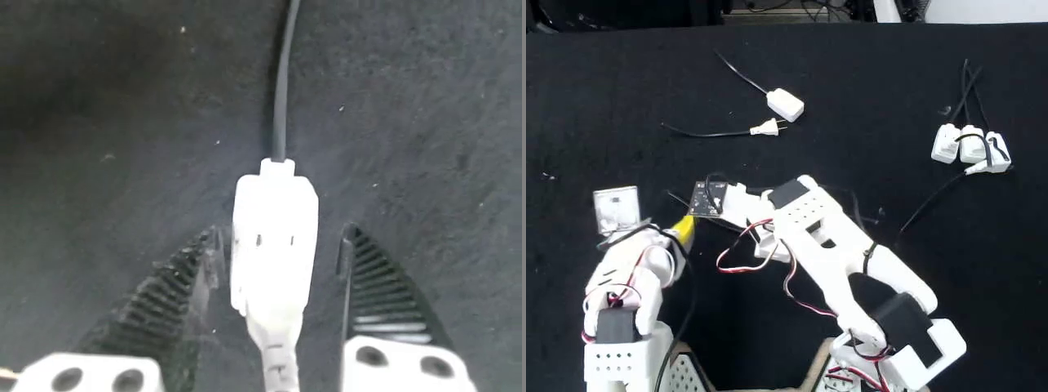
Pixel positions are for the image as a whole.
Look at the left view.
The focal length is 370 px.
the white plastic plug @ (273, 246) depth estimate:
121 mm.
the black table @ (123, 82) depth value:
125 mm.
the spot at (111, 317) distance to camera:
88 mm.
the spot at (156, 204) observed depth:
142 mm.
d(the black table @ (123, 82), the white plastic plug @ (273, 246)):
74 mm.
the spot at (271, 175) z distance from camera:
128 mm.
